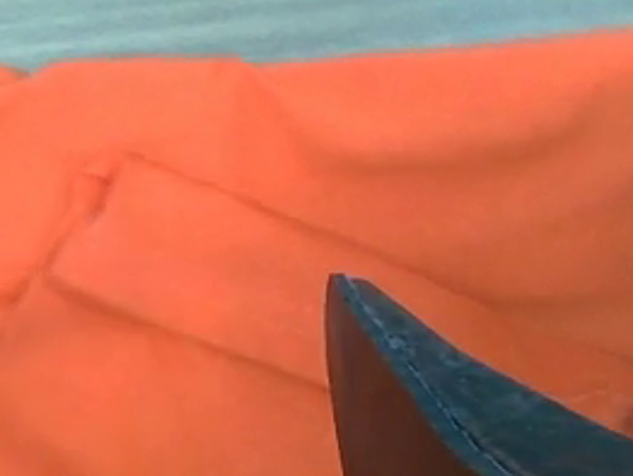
Taking depth into account, the surface at (10,262) and the surface at (614,143) are 17.7 cm apart.
The distance between the lens and the surface at (165,303) is 25.6 cm.
The vector from the surface at (20,271) to the surface at (80,438) has a length of 4.8 cm.
The surface at (80,438) lies at roughly 25.3 cm from the camera.
The range offset of the surface at (20,271) beyond the surface at (382,353) is 14.0 cm.
